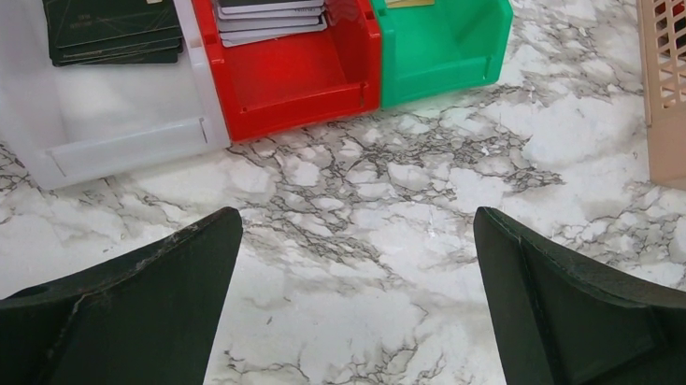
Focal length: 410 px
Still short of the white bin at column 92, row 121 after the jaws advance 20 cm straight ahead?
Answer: no
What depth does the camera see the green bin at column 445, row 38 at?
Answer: 40.3 cm
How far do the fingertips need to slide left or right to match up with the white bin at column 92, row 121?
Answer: left: 20.7 cm
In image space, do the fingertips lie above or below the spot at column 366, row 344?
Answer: above
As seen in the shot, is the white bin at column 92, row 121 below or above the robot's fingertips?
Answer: above
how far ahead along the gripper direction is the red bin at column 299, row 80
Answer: 20.2 cm
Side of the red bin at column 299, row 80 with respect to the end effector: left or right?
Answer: left
